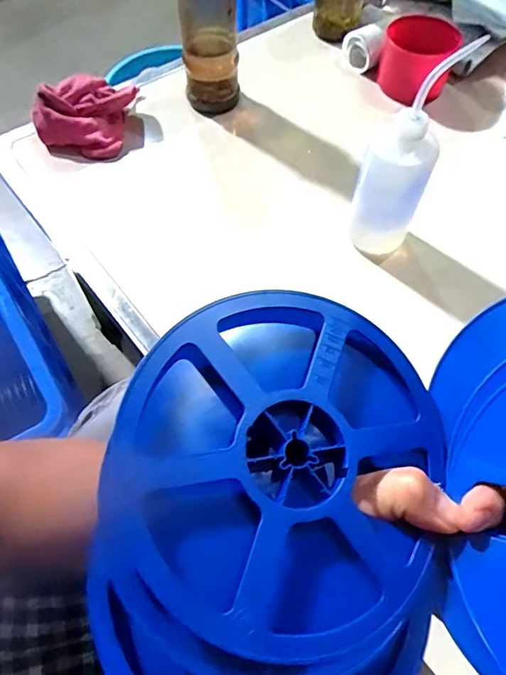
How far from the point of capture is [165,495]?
22.0 cm

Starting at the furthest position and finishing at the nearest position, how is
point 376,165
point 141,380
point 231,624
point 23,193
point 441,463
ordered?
point 23,193 → point 376,165 → point 441,463 → point 141,380 → point 231,624

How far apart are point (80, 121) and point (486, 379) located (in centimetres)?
61.6

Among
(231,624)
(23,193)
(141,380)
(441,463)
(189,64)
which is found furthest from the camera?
(23,193)

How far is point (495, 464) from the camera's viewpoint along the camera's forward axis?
24.2cm

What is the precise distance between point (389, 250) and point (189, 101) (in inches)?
15.06

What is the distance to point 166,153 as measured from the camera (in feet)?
2.360

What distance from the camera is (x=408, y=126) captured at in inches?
17.70

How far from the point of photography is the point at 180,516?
21.9 centimetres

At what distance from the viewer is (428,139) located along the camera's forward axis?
1.522 ft

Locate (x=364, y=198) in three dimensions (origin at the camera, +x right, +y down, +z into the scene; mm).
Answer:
(119, -148, 516)

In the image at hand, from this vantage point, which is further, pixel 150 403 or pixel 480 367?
pixel 480 367

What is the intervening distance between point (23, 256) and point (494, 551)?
1.379 m

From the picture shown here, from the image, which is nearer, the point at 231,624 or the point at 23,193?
the point at 231,624

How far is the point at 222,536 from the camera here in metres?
0.219

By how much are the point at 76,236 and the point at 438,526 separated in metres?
0.826

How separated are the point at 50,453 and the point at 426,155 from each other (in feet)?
1.413

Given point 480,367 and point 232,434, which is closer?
point 232,434

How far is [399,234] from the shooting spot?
0.572 m

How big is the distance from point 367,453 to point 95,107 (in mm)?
613

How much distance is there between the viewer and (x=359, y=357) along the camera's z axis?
270 millimetres

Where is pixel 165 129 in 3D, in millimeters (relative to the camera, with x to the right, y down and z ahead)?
(-127, -303, 705)

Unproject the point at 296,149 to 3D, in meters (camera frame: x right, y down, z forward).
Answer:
(0.062, -0.269, 0.690)
